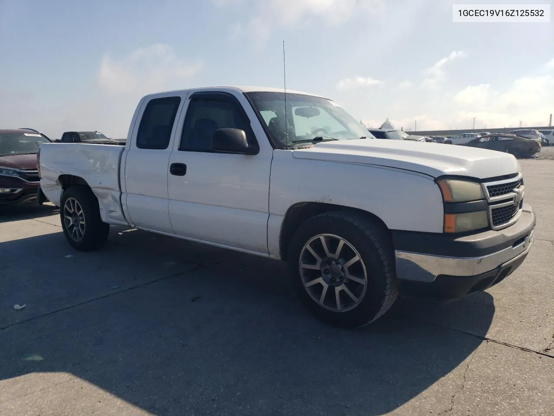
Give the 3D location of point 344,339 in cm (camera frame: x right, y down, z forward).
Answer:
(50, 98, 317)

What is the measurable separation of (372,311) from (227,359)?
3.54 ft

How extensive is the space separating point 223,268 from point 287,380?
2363 millimetres

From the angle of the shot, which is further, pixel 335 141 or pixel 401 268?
pixel 335 141

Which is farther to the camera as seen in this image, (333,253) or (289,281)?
(289,281)

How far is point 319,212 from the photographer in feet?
11.5

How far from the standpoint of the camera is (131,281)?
177 inches

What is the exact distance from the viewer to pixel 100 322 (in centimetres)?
353

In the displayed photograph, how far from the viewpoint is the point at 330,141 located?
13.1ft

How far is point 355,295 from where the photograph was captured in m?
3.20

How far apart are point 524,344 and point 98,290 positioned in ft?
12.3

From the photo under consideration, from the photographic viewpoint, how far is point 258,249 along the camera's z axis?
379 centimetres

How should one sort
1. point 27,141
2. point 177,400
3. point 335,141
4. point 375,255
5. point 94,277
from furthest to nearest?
1. point 27,141
2. point 94,277
3. point 335,141
4. point 375,255
5. point 177,400

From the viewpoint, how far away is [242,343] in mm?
3135

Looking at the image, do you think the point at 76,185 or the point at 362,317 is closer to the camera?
the point at 362,317

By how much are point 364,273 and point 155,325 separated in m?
1.73

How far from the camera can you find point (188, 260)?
17.1ft

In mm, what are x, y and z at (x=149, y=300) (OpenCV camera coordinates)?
(-1194, 864, 3990)

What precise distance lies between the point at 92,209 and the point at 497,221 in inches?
180

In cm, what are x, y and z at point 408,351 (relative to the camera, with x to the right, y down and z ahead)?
(93, 101, 299)

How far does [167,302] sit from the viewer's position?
3.93 m

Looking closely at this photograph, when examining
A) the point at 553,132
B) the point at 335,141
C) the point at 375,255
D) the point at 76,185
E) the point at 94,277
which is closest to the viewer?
the point at 375,255

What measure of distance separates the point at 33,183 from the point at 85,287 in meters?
5.29
